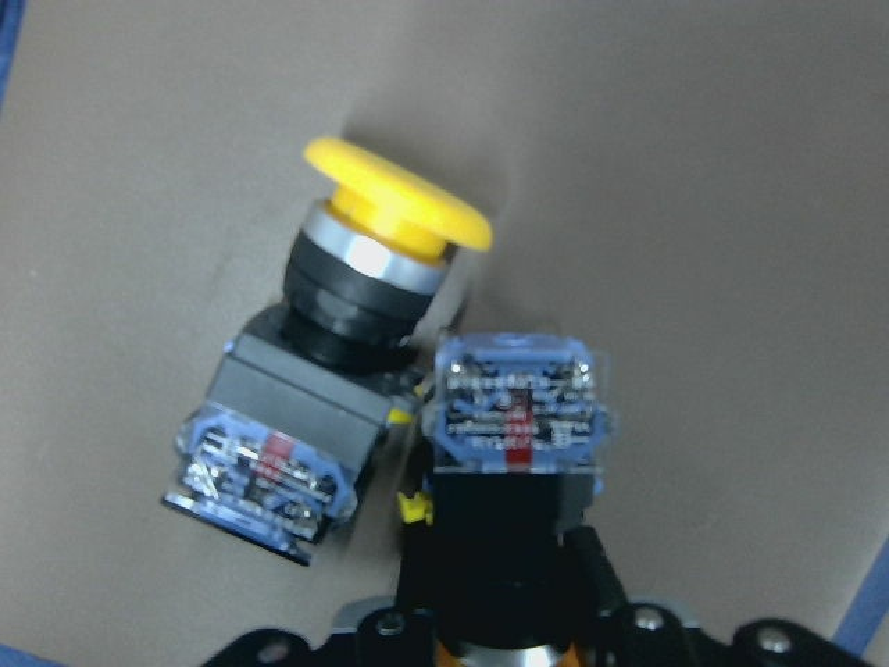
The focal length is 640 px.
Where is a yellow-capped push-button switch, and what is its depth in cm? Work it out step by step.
Location: (381, 200)
Edges: (376, 238), (411, 172)
Apparent size = √((411 - 376)² + (238 - 172)²) = 75 px
True size ≈ 1.6 cm
Depth = focal length · true size / apparent size = 640 · 1.6 / 75 = 13.7 cm
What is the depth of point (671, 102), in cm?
15.1
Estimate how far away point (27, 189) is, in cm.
15.5
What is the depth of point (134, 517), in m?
0.171
